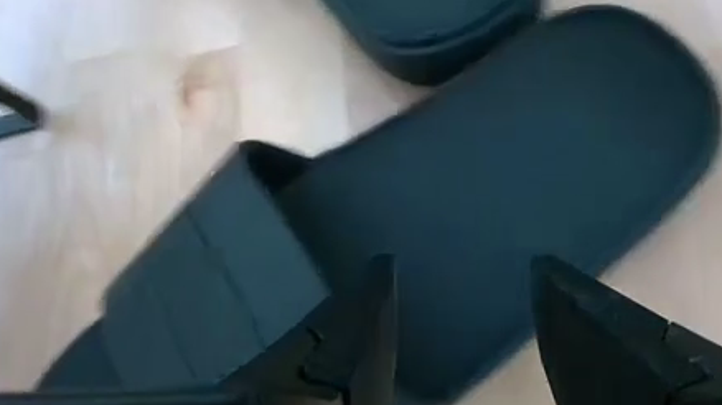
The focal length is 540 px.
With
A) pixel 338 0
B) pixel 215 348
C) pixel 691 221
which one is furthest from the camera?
pixel 338 0

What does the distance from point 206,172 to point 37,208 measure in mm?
82

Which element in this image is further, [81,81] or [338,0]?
[81,81]

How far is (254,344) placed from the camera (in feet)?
0.435

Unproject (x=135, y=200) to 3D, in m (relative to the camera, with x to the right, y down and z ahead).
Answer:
(-0.093, -0.001, 0.233)

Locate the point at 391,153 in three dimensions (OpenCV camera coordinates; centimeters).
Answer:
(1.0, -1.6, 17.4)

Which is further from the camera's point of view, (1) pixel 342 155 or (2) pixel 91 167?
(2) pixel 91 167

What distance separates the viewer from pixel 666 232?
16.5cm

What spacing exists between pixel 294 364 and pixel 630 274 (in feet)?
0.456

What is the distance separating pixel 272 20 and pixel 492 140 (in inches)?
4.95

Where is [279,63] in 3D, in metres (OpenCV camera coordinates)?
(-0.034, -0.060, 0.231)

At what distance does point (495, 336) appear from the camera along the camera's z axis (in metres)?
0.148

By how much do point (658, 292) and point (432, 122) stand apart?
9.0cm

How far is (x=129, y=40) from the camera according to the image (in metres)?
0.261

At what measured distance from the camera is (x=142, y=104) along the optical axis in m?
0.247

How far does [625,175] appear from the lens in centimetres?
15.1

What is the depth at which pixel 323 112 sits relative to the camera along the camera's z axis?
0.714ft

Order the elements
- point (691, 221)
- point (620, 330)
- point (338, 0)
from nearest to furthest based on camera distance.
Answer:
point (620, 330) → point (691, 221) → point (338, 0)

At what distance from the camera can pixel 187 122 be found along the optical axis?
0.237 m

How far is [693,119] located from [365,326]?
0.131 m

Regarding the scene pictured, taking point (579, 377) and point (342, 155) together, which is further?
point (342, 155)

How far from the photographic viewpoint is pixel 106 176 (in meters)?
0.241

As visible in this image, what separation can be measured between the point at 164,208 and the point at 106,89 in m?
0.072
